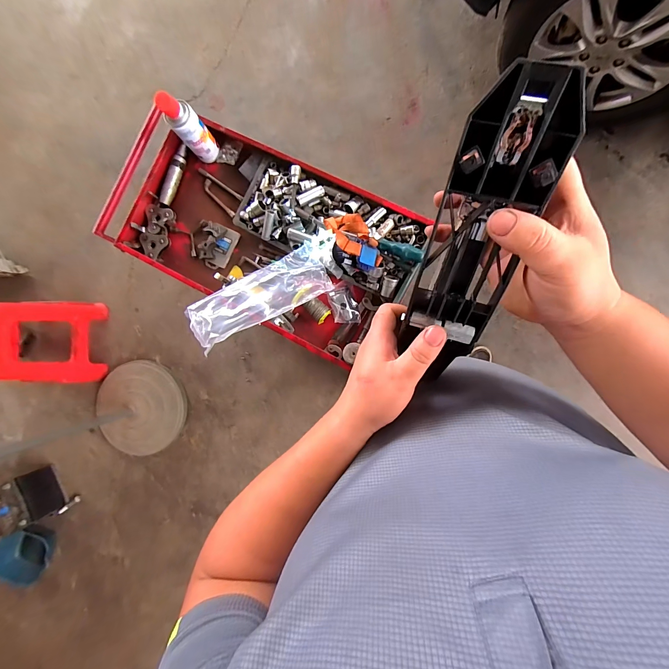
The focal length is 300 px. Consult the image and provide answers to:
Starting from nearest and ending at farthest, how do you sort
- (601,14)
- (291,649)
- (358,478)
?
1. (291,649)
2. (358,478)
3. (601,14)

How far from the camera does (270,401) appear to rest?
146.4cm

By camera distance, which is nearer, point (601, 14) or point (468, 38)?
point (601, 14)

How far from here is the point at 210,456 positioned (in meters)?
1.452

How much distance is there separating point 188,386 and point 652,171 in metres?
2.235

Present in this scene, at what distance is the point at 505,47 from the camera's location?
3.574ft

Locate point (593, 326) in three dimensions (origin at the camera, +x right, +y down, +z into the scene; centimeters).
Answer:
(19.7, -0.6, 23.2)

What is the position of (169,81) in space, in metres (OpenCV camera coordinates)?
(-0.854, -1.312, 1.580)

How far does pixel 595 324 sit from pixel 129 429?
1.731 metres

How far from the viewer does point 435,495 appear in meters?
0.228

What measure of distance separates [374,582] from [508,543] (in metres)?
0.083

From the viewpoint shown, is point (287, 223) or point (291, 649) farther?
point (287, 223)

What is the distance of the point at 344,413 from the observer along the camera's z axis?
0.972ft

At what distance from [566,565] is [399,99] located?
175.7 centimetres

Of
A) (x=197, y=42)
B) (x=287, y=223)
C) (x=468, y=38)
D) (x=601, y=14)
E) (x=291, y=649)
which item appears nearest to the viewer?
(x=291, y=649)

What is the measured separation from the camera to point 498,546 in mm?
179

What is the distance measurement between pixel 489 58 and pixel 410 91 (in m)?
0.347

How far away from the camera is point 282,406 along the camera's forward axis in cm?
147.3

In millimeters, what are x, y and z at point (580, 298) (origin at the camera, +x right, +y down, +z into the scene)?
(173, -25, 215)

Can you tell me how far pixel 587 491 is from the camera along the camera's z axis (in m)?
0.190

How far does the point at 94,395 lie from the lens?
1.554 m

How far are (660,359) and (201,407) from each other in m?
1.553
